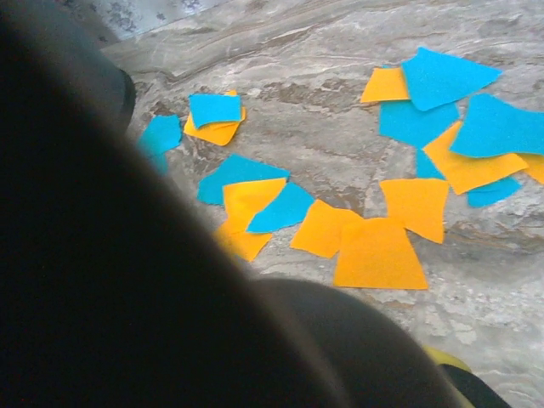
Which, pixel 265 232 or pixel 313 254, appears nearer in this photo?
pixel 313 254

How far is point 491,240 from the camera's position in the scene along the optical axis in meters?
0.230

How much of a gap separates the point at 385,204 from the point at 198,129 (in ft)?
0.742

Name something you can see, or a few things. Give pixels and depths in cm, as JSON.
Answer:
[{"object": "paper scraps", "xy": [374, 251], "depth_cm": 25.5}, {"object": "table", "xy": [323, 127], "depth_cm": 32.2}]

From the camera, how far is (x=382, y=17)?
1.171 feet

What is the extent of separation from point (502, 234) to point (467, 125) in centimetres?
9.2

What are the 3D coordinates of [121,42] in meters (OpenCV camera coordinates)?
(-0.250, -0.267, 0.541)

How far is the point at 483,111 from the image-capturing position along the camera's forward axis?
10.57 inches

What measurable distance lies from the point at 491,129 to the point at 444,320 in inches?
5.98

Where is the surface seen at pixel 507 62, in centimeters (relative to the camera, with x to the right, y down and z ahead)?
(20.1, -12.2, 28.3)

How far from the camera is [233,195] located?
12.79 inches

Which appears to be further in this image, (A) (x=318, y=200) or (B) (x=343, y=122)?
(B) (x=343, y=122)

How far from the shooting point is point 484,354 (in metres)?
0.205

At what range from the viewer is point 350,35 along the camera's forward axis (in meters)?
0.362

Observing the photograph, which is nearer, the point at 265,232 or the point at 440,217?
the point at 440,217

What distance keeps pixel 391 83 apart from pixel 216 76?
0.706 feet

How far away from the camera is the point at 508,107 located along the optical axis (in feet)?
0.867

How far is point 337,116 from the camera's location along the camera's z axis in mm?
322
